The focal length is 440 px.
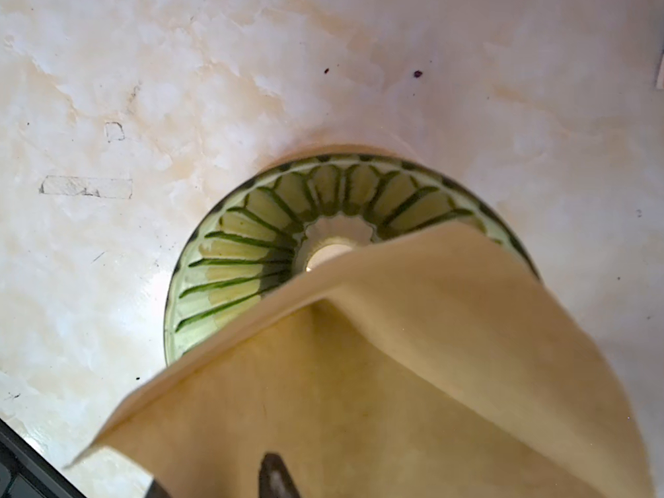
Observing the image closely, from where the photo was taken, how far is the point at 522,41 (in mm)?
249

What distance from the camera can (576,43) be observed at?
250 millimetres

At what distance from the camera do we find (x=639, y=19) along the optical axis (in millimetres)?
248

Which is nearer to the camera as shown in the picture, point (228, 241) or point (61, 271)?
point (228, 241)

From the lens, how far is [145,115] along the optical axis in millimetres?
253

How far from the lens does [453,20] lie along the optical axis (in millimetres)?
247

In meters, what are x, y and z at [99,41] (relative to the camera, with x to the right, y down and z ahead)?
(-0.143, -0.121, 0.245)

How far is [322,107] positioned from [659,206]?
169 millimetres

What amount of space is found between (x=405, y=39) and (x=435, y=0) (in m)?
0.021

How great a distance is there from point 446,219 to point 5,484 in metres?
0.363

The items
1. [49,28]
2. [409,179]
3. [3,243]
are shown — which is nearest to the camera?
[409,179]

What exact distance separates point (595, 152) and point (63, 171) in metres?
0.301

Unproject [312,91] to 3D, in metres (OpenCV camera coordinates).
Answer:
(-0.013, -0.083, 0.252)

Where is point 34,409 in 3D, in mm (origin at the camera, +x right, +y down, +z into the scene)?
(-219, 113, 291)

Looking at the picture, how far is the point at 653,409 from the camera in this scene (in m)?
0.284

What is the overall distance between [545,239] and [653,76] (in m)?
0.083

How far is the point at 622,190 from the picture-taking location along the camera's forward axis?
0.863 feet

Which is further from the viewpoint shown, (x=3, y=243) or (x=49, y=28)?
(x=3, y=243)

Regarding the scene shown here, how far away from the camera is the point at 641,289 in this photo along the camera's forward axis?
0.272 meters

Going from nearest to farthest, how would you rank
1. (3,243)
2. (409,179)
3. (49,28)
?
(409,179), (49,28), (3,243)

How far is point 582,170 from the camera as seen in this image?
10.28 inches

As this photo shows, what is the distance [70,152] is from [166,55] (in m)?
0.088

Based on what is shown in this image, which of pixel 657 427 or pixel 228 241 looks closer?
pixel 228 241
